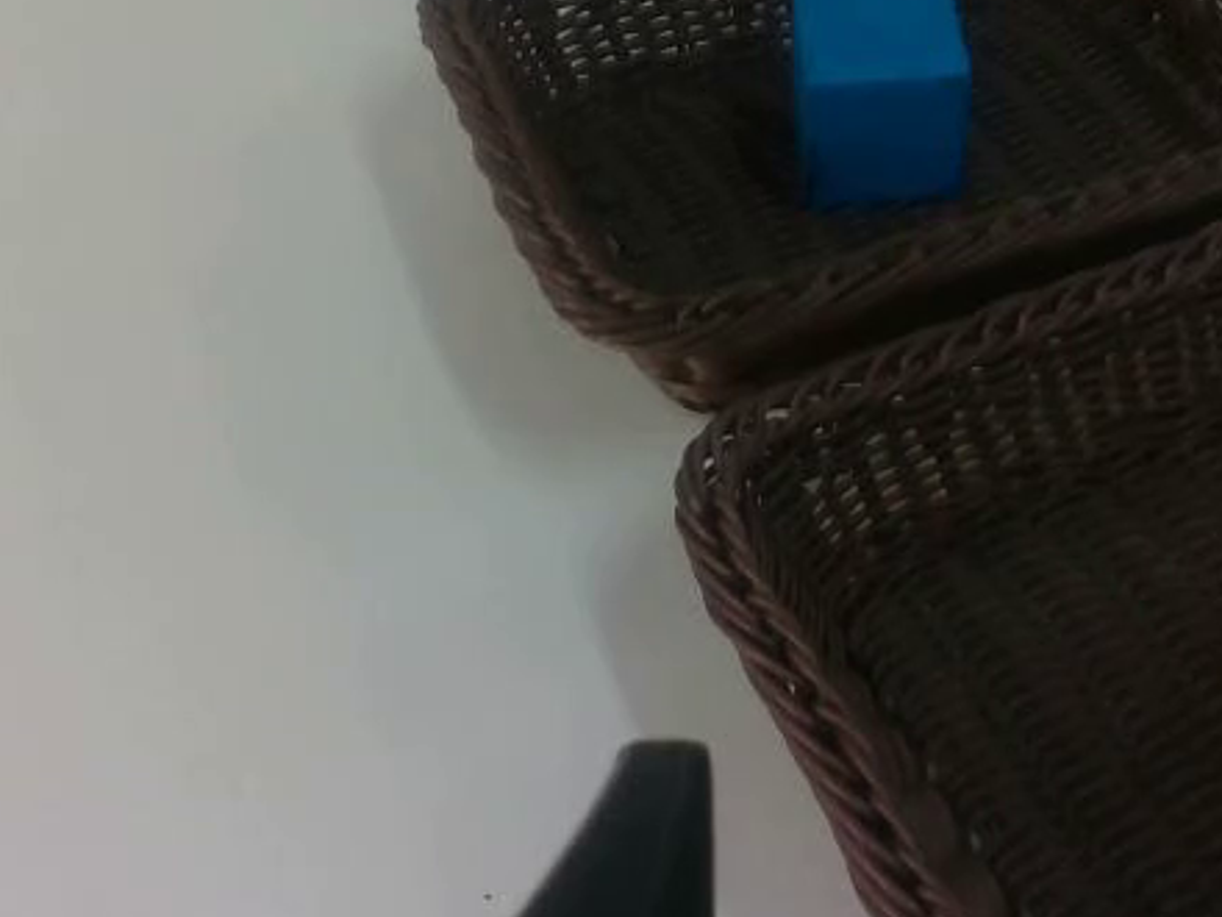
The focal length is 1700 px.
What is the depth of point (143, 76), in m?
0.608
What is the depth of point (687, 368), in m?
0.487
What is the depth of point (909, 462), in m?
0.452
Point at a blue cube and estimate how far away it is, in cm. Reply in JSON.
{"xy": [881, 76], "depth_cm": 50.3}
